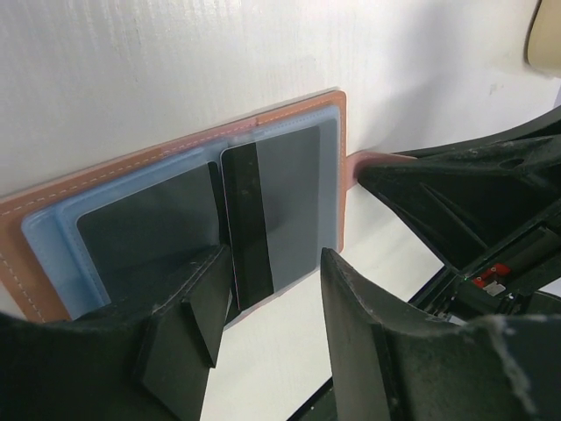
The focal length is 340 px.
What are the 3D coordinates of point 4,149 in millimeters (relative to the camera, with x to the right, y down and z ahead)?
(-77, -18, 94)

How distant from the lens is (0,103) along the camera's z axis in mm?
90

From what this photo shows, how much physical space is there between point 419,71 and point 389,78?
3.4 centimetres

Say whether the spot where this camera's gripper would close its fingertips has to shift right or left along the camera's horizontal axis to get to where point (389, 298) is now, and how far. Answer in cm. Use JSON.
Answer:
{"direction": "right", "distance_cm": 3.2}

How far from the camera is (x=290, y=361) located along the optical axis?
244 millimetres

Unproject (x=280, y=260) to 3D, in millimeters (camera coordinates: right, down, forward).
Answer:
(-2, 25, 185)

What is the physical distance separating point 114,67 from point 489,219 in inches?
7.05

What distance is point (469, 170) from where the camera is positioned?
16.8 cm

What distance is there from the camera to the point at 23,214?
9.7 cm

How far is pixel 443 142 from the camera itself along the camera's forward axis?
0.287 m

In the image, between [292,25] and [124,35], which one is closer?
[124,35]

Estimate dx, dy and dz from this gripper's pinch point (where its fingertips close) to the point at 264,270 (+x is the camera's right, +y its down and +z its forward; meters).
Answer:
(-0.006, 0.013, 0.029)

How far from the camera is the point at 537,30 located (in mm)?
319

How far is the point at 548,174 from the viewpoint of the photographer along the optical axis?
14.9cm

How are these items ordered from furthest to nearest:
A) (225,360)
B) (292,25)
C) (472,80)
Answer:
(472,80), (225,360), (292,25)

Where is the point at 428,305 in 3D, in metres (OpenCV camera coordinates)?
(0.174, 0.111, 0.412)

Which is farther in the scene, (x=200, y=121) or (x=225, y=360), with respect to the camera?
(x=225, y=360)

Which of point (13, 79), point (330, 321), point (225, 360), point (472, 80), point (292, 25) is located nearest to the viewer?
point (13, 79)

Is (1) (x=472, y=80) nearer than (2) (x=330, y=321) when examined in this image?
No

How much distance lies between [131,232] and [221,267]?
0.112ft

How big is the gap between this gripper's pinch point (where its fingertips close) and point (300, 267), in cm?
5.5

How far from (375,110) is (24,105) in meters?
0.173

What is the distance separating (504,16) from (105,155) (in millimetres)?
328

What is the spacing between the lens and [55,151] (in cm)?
10.2

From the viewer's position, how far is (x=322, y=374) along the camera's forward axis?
28.9cm

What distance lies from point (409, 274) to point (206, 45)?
297 millimetres

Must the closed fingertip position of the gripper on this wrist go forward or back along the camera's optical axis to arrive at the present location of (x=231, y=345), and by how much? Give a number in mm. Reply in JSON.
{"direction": "forward", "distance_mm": 42}
